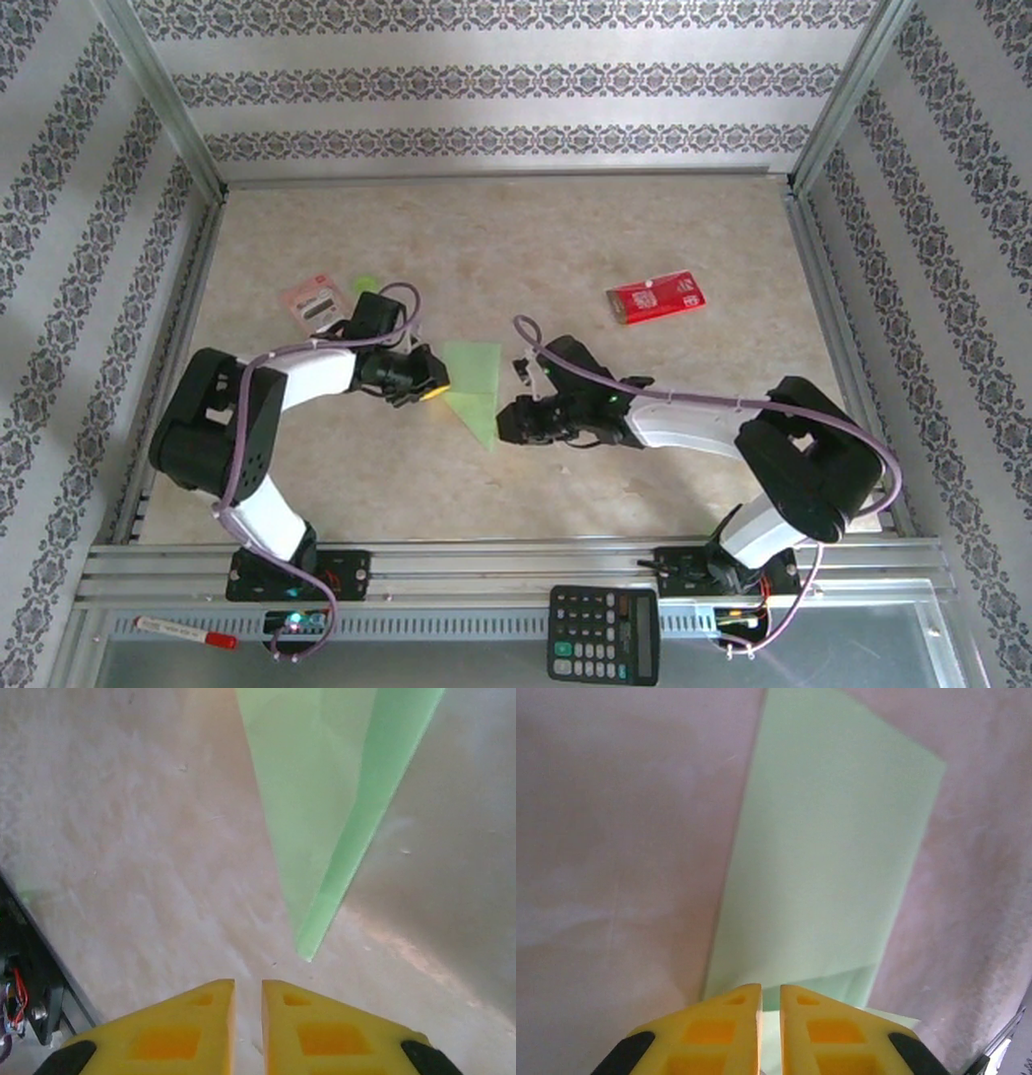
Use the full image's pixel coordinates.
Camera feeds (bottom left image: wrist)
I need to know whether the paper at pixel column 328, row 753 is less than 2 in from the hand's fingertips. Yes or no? no
